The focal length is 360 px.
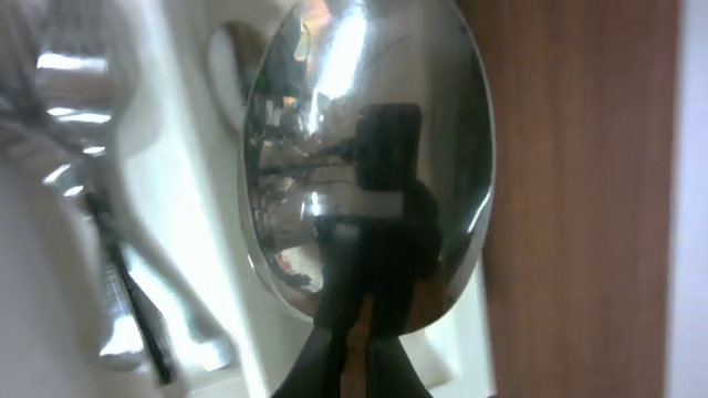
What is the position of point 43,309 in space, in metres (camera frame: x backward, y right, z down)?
(-0.180, -0.155, 0.056)

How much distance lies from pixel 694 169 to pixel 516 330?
0.18 meters

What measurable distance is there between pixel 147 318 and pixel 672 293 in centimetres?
38.8

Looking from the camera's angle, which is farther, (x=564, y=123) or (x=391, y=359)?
(x=564, y=123)

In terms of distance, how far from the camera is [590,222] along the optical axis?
26.3cm

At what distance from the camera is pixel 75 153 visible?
0.17 meters

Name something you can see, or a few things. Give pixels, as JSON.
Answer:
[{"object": "spoon", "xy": [365, 166]}]

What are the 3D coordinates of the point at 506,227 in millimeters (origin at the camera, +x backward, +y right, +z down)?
(-243, 105, 20)

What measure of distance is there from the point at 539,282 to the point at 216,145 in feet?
0.77

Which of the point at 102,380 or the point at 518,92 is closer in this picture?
the point at 102,380

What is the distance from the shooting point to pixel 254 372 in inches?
8.12

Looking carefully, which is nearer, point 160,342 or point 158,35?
point 158,35

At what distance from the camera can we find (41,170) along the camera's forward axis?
169mm

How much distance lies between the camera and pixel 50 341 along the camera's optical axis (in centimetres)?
18.3

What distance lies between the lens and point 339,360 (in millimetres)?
66

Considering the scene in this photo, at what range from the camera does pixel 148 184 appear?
0.18 metres

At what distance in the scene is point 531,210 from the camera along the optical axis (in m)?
0.25

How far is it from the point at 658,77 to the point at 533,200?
13.3 cm
